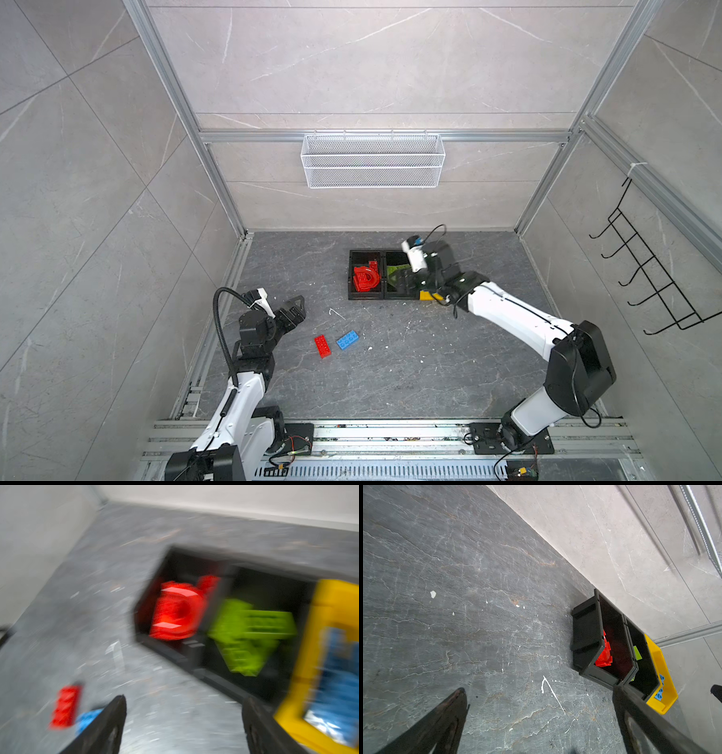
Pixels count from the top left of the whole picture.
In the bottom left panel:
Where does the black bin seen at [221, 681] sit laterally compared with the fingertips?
Roughly 5.1 cm right for the black bin seen at [221, 681].

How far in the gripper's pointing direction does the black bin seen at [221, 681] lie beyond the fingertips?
Roughly 9.2 cm.

